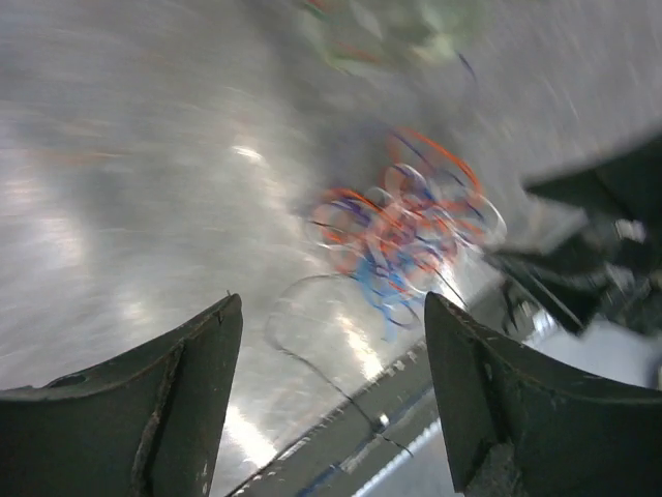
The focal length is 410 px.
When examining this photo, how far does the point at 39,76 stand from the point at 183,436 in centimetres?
21.9

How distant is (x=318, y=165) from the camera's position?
304 mm

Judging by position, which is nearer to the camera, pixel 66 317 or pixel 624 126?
pixel 66 317

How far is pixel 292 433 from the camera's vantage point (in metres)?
0.38

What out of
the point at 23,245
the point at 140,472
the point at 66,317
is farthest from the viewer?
the point at 66,317

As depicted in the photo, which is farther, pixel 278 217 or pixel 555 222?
pixel 555 222

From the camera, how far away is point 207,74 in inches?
9.85

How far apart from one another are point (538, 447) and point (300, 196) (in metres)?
0.26

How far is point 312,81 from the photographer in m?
0.28

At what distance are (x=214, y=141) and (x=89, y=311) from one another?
0.449ft

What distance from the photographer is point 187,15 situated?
235 mm

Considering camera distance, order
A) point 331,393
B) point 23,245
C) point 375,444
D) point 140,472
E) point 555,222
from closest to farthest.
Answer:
1. point 140,472
2. point 23,245
3. point 331,393
4. point 375,444
5. point 555,222

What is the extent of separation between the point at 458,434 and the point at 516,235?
373 millimetres

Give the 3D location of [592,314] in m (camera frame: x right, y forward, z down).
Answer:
(0.146, 0.230, 0.037)

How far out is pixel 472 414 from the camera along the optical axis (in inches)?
3.82

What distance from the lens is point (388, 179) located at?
0.34m

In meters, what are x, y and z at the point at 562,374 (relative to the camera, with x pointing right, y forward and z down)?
(0.042, 0.076, 0.024)

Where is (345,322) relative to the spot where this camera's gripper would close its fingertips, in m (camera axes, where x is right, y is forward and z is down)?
(0.010, 0.214, 0.046)

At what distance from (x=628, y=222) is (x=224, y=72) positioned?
27.3 cm

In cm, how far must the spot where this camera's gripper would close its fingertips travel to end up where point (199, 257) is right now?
16.5

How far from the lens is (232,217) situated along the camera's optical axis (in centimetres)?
28.6

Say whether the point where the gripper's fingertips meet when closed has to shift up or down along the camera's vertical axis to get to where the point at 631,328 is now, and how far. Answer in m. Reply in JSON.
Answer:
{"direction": "down", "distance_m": 0.025}

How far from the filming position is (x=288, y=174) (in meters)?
0.29

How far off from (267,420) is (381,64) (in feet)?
1.02

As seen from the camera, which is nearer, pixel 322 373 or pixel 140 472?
pixel 140 472

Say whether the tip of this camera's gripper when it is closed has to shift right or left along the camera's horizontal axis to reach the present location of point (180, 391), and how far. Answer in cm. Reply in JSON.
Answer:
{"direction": "left", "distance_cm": 3.3}

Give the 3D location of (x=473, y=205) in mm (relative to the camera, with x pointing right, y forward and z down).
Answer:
(131, 393, -43)
